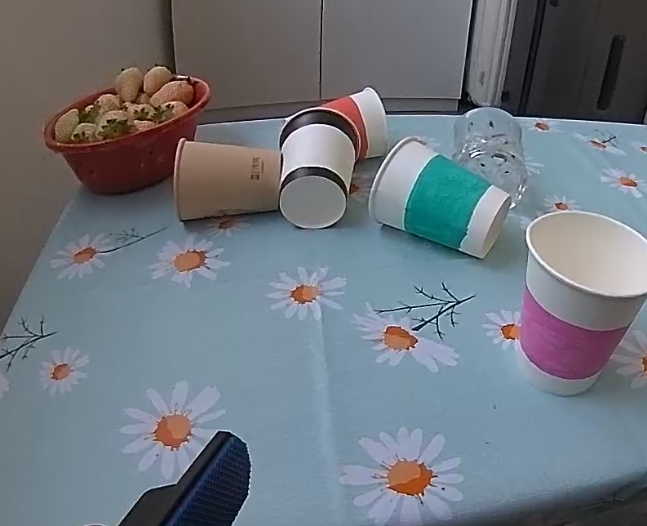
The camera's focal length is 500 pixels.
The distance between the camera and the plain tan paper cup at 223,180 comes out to 406 mm.
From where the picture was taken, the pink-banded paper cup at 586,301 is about 215 mm away.
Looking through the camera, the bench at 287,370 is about 302 mm away.
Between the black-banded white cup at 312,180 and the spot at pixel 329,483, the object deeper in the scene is the black-banded white cup at 312,180.
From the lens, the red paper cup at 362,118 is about 471 mm away.
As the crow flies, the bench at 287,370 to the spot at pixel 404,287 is 108 mm.
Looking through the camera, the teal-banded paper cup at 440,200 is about 357 mm away.
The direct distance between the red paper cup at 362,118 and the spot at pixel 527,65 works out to 1062 mm.
